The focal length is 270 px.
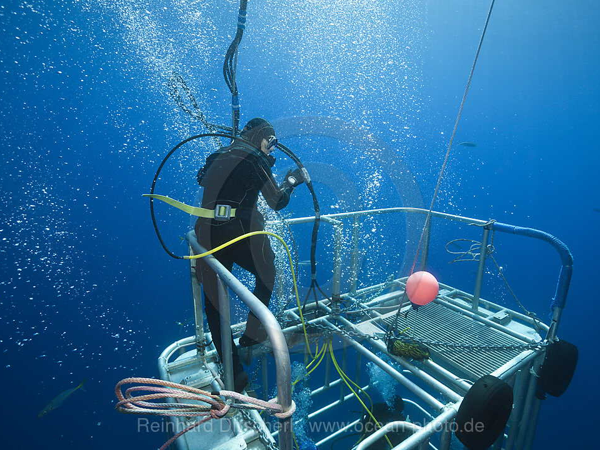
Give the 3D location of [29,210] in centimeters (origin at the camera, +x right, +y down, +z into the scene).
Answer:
(-711, -37, 733)

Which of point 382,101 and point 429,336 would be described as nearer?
point 429,336

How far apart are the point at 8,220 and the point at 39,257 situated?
3.79 ft

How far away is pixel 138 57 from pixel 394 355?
25.9ft

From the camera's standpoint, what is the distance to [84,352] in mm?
8630

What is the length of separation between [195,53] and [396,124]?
32675 mm

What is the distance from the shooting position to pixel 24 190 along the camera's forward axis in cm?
661

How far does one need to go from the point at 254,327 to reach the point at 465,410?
1728 millimetres

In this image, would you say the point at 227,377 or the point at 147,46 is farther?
the point at 147,46

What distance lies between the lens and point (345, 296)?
139 inches

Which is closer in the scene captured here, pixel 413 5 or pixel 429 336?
pixel 429 336

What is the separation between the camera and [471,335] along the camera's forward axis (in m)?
2.80

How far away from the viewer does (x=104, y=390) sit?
8.33m

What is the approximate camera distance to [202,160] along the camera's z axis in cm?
958

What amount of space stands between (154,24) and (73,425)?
12.7 metres

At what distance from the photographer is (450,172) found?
35683 mm

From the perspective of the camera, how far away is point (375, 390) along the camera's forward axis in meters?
6.50

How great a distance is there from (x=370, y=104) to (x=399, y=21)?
13.5m

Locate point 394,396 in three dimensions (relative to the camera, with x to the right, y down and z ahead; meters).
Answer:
(1.51, 2.71, 4.13)

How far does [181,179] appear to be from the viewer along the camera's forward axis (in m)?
12.0

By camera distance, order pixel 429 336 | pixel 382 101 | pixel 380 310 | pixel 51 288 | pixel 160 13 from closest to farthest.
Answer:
pixel 429 336 → pixel 380 310 → pixel 160 13 → pixel 51 288 → pixel 382 101

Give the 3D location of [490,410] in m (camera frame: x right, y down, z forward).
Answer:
(1.27, 1.23, 1.71)

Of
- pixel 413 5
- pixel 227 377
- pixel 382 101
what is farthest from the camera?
pixel 382 101
